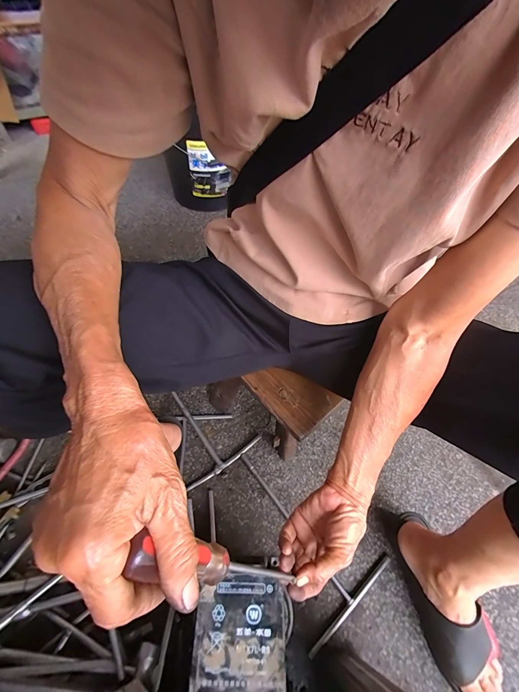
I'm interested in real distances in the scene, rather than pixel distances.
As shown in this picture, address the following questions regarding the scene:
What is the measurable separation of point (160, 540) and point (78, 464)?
61mm

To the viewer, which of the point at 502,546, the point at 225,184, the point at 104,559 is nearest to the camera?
the point at 104,559

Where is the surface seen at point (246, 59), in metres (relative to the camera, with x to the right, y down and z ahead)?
(-0.008, -0.166, 0.172)

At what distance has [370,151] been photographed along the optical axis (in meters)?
0.216

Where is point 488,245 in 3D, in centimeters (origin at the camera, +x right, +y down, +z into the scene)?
(17.1, -7.5, 22.2)

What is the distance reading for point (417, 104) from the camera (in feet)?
0.600

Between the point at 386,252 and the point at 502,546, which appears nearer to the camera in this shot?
the point at 386,252

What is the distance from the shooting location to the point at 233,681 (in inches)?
13.15

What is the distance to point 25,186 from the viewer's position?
1.098 metres

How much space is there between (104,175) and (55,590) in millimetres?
575

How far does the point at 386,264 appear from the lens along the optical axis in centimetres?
25.6

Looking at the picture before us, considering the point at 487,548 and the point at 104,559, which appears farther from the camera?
the point at 487,548

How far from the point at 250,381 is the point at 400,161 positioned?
350mm

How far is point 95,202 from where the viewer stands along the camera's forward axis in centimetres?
25.2

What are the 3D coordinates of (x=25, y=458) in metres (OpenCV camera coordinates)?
(-0.464, 0.224, 0.590)

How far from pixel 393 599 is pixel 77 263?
0.638m

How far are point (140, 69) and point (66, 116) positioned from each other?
0.198ft

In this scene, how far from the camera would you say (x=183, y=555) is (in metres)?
0.161

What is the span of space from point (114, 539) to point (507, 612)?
656 millimetres

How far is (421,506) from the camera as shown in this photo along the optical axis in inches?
21.79

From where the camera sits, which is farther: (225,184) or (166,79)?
(225,184)

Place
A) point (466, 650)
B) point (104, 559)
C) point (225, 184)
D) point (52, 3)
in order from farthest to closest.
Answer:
point (225, 184) → point (466, 650) → point (52, 3) → point (104, 559)

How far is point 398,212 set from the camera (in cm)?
22.2
